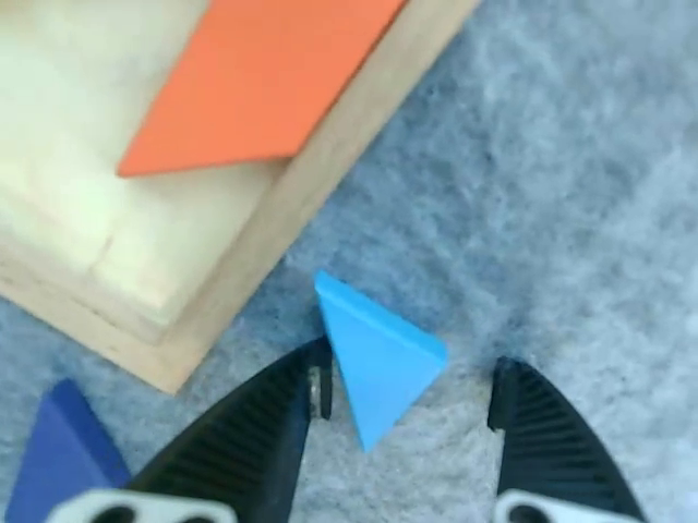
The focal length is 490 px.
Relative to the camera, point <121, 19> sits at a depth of 8.7 centimetres.
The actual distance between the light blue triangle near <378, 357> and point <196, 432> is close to 3.8 centimetres.
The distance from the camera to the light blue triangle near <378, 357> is 10.3 centimetres.
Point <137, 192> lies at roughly 9.9 centimetres from the camera.
